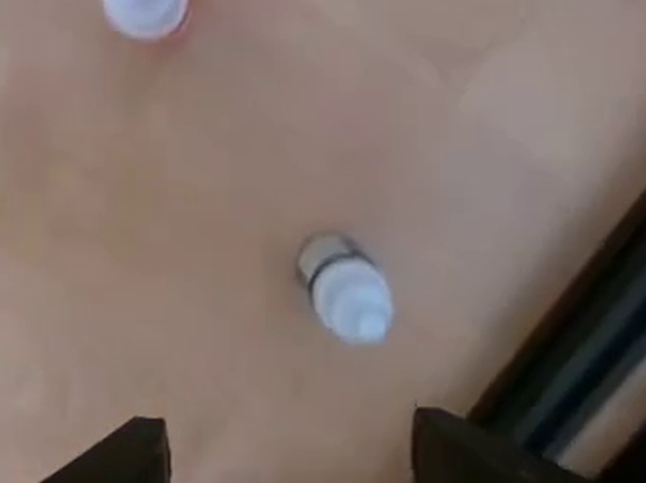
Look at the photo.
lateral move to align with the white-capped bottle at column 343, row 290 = Right: 1.6 cm.
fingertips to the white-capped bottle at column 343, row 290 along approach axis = 5.1 cm.
